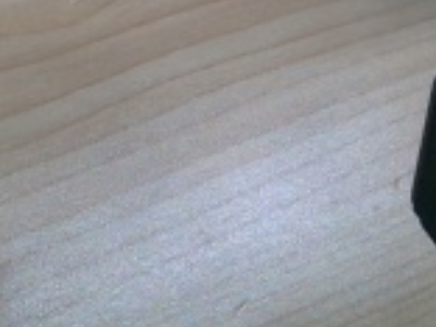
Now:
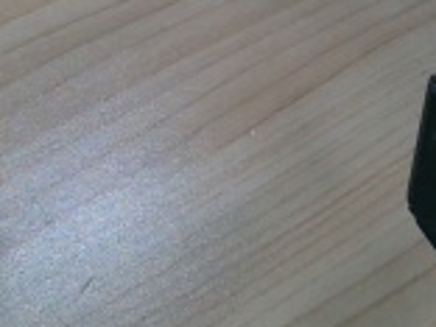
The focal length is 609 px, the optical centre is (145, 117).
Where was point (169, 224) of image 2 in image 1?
[319, 260]
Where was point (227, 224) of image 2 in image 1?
[376, 268]
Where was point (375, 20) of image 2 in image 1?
out of view
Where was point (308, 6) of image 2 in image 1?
out of view
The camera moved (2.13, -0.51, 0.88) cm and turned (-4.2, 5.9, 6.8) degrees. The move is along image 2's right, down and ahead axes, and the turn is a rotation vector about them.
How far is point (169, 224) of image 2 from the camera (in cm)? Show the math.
Same point in image 1: (319, 260)
Lens distortion: small
With the camera's turn undone = (319, 260) rotated by (4.2, -5.9, -6.8) degrees = (264, 194)
Parallax in x = 264 - 169 = 95 px
Pixels from centre = 264 - 145 = 119 px
Depth = (focal length * move right - pixels from centre * move ahead) / parallax = (609 * 2.13 - 119 * 0.88) / 95 = (1297.17 - 104.72) / 95 = 1192.45 / 95 = 12.6 cm
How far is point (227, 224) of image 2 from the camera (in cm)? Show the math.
Same point in image 1: (376, 268)
Lens distortion: small
With the camera's turn undone = (376, 268) rotated by (4.2, -5.9, -6.8) degrees = (317, 194)
Parallax in x = 317 - 227 = 90 px
Pixels from centre = 317 - 145 = 172 px
Depth = (focal length * move right - pixels from centre * move ahead) / parallax = (609 * 2.13 - 172 * 0.88) / 90 = (1297.17 - 151.36) / 90 = 1145.81 / 90 = 12.7 cm
